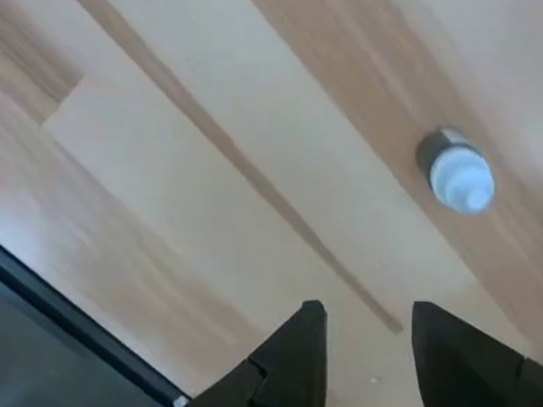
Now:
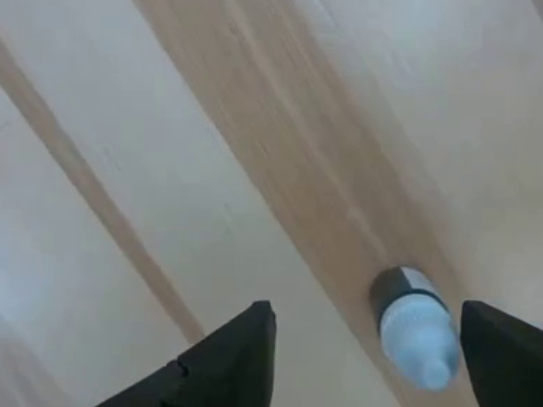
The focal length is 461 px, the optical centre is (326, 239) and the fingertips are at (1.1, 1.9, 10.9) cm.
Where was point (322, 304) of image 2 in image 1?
[378, 169]
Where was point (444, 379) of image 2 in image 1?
[484, 202]
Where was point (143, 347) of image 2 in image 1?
[241, 220]
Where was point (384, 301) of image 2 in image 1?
[430, 157]
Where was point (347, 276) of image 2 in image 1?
[397, 143]
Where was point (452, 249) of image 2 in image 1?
[482, 110]
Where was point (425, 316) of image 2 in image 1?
[463, 162]
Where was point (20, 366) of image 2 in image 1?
[151, 248]
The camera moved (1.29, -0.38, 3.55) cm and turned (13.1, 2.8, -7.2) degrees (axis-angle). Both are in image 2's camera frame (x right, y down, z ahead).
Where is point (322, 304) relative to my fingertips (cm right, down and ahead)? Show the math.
In image 1: (378, 169)
Lens distortion: small
Corrected for the turn = (378, 169) rotated by (-13.1, -2.8, 7.2) degrees = (357, 280)
Shift in x = 357 − 322 = 35 px
Pixels from centre = 357 − 326 = 31 px
Depth = (focal length × move right − pixels from centre × move ahead) ÷ shift = (461 × 1.29 − 31 × 3.55) ÷ 35 = (594.69 − 110.05) ÷ 35 = 484.64 ÷ 35 = 13.8 cm
Right of the camera = (x − centre x) × depth ÷ focal length = (322 − 326) × 13.8 ÷ 461 = -0.1 cm
Down from the camera = (y − centre y) × depth ÷ focal length = (304 − 239) × 13.8 ÷ 461 = 1.9 cm
From the fingertips = (right, down, depth) − fingertips = (-0.1, 1.9, 13.8) − (1.1, 1.9, 10.9) = (-1.2, 0.0, 2.9) cm
Between the fingers? no
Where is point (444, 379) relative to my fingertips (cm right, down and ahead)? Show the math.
In image 1: (484, 202)
Lens distortion: small
Corrected for the turn = (484, 202) rotated by (-13.1, -2.8, 7.2) degrees = (458, 326)
Shift in y = 326 − 379 = -53 px
Pixels from centre = 326 − 239 = 87 px
Depth = (focal length × move down − pixels from centre × move ahead) ÷ shift = (461 × (-0.38) − 87 × 3.55) ÷ (-53) = (-175.18 − 308.85) ÷ (-53) = -484.03 ÷ (-53) = 9.1 cm
Right of the camera = (x − centre x) × depth ÷ focal length = (444 − 326) × 9.1 ÷ 461 = 2.3 cm
Down from the camera = (y − centre y) × depth ÷ focal length = (379 − 239) × 9.1 ÷ 461 = 2.8 cm
From the fingertips = (right, down, depth) − fingertips = (2.3, 2.8, 9.1) − (1.1, 1.9, 10.9) = (1.2, 0.9, -1.8) cm
Between the fingers? yes
